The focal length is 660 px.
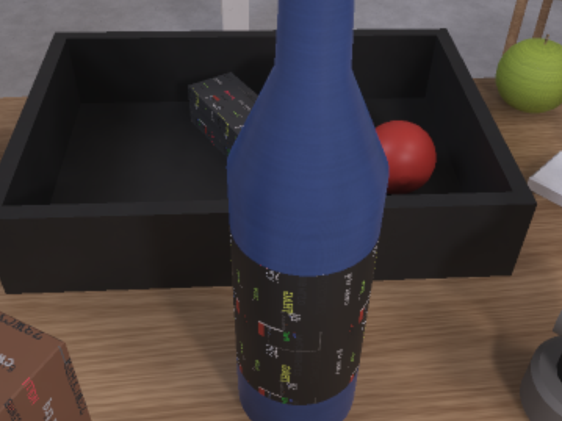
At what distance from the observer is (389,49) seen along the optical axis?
645mm

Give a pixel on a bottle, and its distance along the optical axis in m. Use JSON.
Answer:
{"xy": [306, 190], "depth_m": 0.276}

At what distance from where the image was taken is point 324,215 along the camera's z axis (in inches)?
11.04

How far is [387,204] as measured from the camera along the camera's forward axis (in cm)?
45.5

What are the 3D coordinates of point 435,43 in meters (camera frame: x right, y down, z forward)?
(0.152, -0.165, 0.641)

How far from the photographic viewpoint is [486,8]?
2.52m

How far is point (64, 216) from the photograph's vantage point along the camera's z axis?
17.37 inches

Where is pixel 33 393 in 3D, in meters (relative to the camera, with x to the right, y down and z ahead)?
(-0.094, 0.070, 0.256)

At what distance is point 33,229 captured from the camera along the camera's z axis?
447 millimetres

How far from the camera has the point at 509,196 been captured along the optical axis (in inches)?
18.20

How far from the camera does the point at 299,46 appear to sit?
9.91 inches
